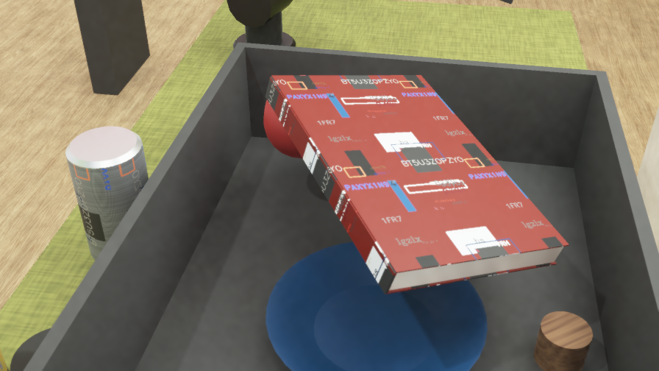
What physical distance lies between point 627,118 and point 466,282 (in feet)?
5.93

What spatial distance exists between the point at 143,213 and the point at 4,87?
6.765 feet

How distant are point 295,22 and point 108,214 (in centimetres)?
60.4

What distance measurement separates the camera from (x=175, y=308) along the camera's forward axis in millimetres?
642

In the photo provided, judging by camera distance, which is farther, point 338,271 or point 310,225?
point 310,225

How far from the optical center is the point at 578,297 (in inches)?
25.75

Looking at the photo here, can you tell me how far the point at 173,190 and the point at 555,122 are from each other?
1.390ft

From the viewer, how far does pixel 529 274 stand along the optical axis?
67.9 centimetres

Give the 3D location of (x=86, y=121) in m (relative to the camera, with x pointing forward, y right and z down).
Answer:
(2.208, -0.742, -0.194)

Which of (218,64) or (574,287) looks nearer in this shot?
(574,287)

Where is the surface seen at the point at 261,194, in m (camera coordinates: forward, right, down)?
(0.779, -0.073, 0.010)

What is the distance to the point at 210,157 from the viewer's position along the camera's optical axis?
72.4 cm

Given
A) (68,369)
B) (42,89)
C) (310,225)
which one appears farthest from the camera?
(42,89)

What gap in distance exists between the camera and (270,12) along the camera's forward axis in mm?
945

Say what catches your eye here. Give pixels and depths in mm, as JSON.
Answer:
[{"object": "cylinder", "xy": [563, 342], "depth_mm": 566}, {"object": "book", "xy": [410, 180], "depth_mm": 569}, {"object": "can", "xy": [106, 179], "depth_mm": 624}, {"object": "plate", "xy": [368, 323], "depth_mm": 622}]

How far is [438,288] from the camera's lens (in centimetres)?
64.5

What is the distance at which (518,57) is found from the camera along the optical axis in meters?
1.06

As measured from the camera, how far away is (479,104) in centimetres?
79.6
